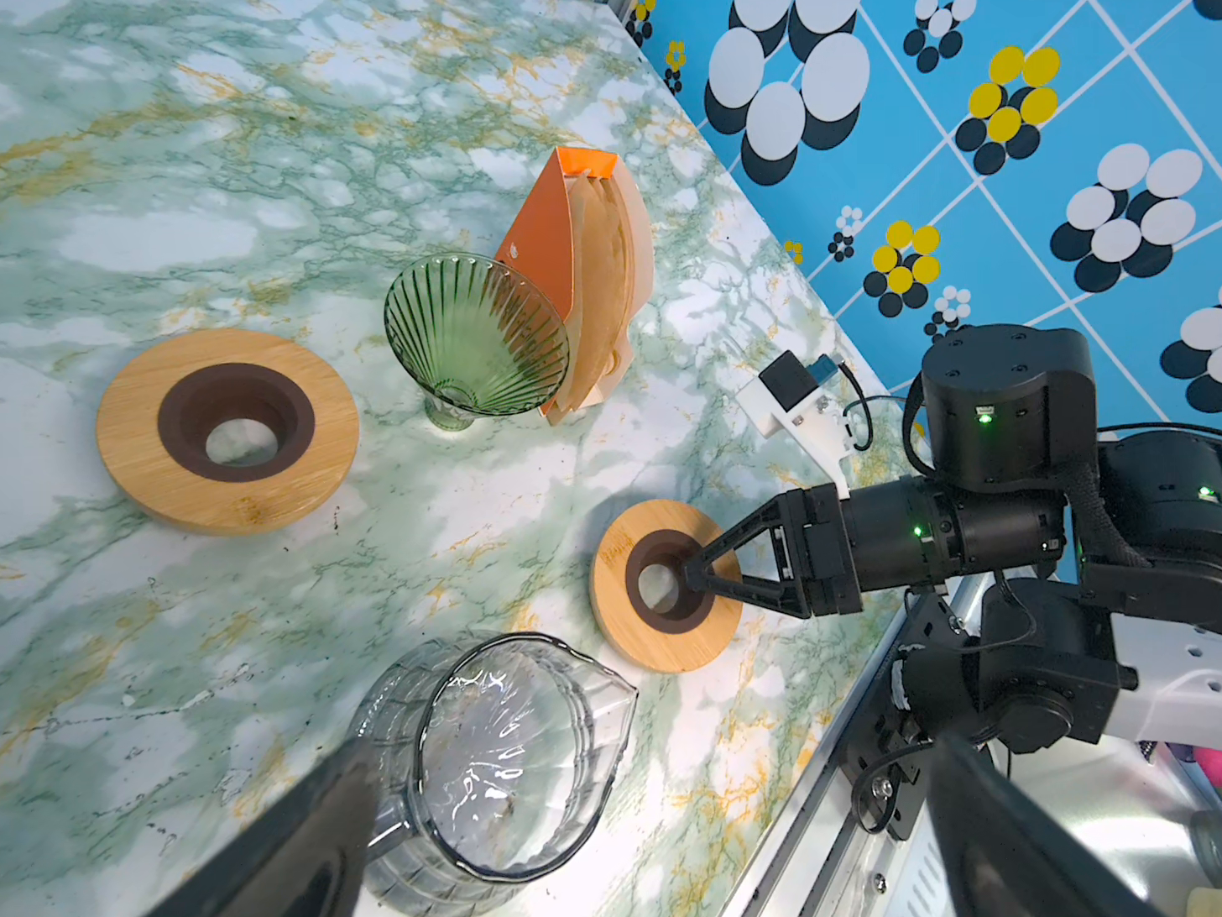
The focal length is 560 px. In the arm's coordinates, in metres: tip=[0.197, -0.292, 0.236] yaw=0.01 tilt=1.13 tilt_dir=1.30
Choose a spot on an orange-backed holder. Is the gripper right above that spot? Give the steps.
Orange-backed holder: pixel (578, 242)
Spot straight below the gripper: (395, 815)
Offset right in the image ≈ 0.022 m
Offset up in the image ≈ 0.264 m
Image right, in the arm's axes = (cos(yaw), sin(yaw)) = (cos(0.01), sin(0.01)) = (1.000, 0.010)
Image up, in the arm's axes = (-sin(yaw), cos(yaw)) = (-0.010, 1.000)
Move = offset right * image right + offset up * image up = 0.022 * (1.000, 0.010) + 0.264 * (-0.010, 1.000) = (0.019, 0.264) m
Goal = tip + move = (0.197, -0.292) + (0.019, 0.264) = (0.216, -0.028) m
Length of the move = sqrt(0.019^2 + 0.264^2) = 0.265 m
Lined up (within 0.02 m)? 0.265 >= 0.02, so no
